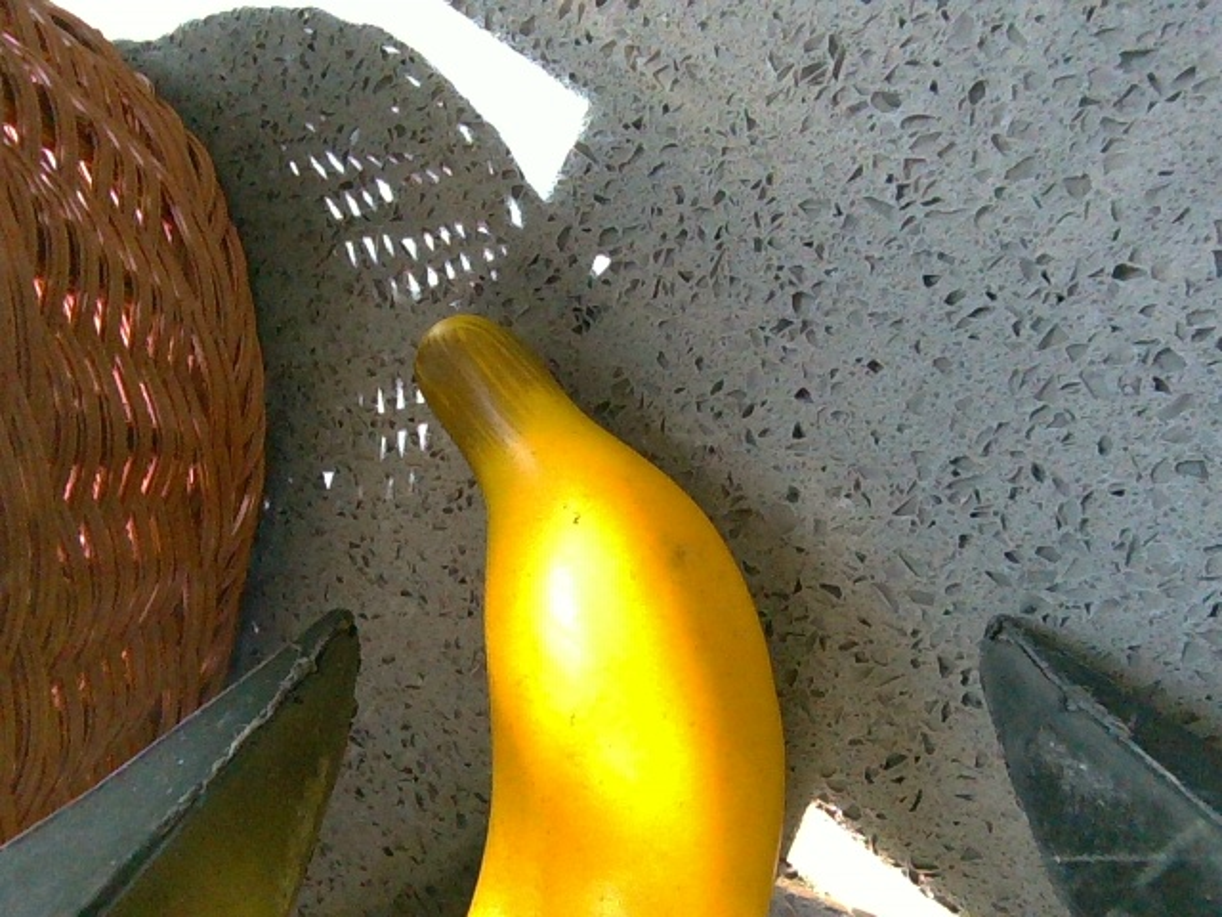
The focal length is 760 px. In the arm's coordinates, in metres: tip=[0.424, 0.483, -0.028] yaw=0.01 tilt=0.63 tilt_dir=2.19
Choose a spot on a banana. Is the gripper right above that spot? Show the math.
Banana: at (638, 749)
Spot straight below the gripper: (670, 637)
Gap right in the picture ≈ 0.001 m
Gap up in the picture ≈ -0.010 m
Picture right, in the arm's axes = (cos(yaw), sin(yaw)) = (cos(0.01), sin(0.01)) = (1.000, 0.010)
Picture up, in the arm's axes = (-sin(yaw), cos(yaw)) = (-0.010, 1.000)
Move = gap right × picture right + gap up × picture up = 0.001 × (1.000, 0.010) + (-0.010) × (-0.010, 1.000) = (0.001, -0.010) m
Target = tip + move = (0.424, 0.483) + (0.001, -0.010) = (0.425, 0.473) m
Length of the move = √(0.001² + (-0.010)²) = 0.010 m
Lined up (within 0.02 m)? 0.010 < 0.02, so yes
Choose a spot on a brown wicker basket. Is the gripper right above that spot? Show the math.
Brown wicker basket: at (128, 344)
Spot straight below the gripper: (670, 637)
Gap right in the picture ≈ -0.083 m
Gap up in the picture ≈ 0.040 m
Picture right, in the arm's axes = (cos(yaw), sin(yaw)) = (cos(0.01), sin(0.01)) = (1.000, 0.010)
Picture up, in the arm's axes = (-sin(yaw), cos(yaw)) = (-0.010, 1.000)
Move = gap right × picture right + gap up × picture up = -0.083 × (1.000, 0.010) + 0.040 × (-0.010, 1.000) = (-0.083, 0.039) m
Target = tip + move = (0.424, 0.483) + (-0.083, 0.039) = (0.341, 0.522) m
Length of the move = √((-0.083)² + 0.039²) = 0.092 m
Lined up (within 0.02 m)? 0.092 ≥ 0.02, so no
